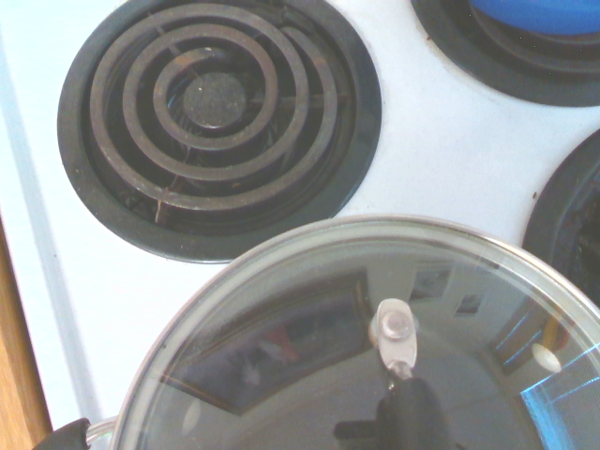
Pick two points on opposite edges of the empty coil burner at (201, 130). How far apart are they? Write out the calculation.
Physical size ≈ 17.7 cm
Edge pixels: (59, 130), (379, 130)
Size in pixels = 379 - 59 = 320 px
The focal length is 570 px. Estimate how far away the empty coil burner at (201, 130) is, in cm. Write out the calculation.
Distance from the camera = focal length × physical size / size in pixels = 570 × 17.7 / 320 = 31.5 cm
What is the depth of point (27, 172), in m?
0.316
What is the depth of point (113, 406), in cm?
28.6
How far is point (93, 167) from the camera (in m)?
0.313
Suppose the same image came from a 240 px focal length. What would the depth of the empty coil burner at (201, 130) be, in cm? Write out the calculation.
Distance from the camera = focal length × physical size / size in pixels = 240 × 17.7 / 320 = 13.3 cm
